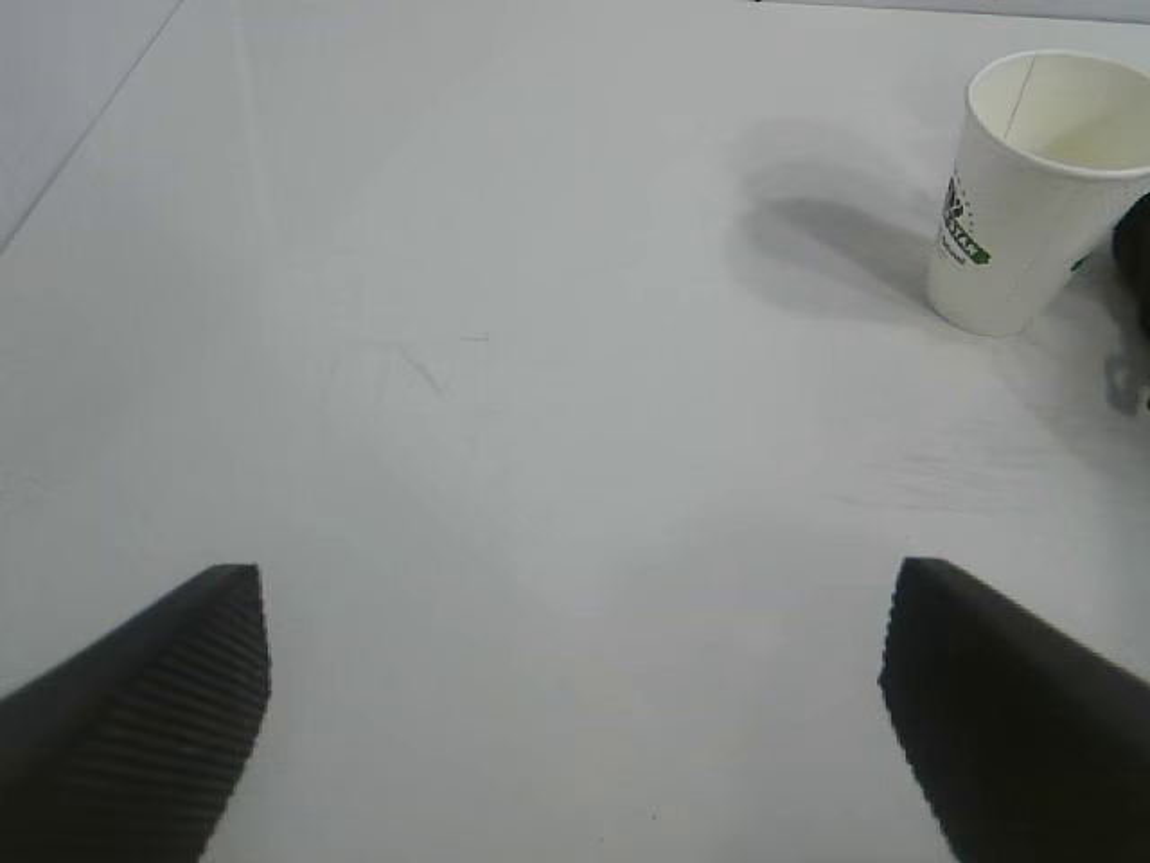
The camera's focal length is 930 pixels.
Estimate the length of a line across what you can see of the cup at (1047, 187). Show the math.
Real span ≈ 13.0 cm
Edge pixels: (1017, 331), (1076, 53)
Span in the image = √((1076 − 1017)² + (331 − 53)²) = 284 px
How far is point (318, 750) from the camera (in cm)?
35.9
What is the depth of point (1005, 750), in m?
0.10
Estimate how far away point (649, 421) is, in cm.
44.8
